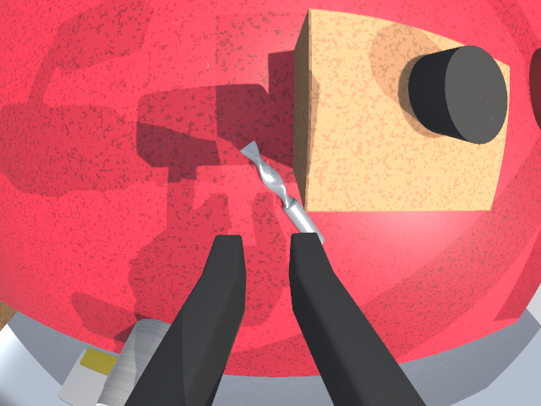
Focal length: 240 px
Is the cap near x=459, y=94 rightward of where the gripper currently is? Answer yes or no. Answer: yes
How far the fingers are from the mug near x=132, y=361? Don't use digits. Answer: seven inches
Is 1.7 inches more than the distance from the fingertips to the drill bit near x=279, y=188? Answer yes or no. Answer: no
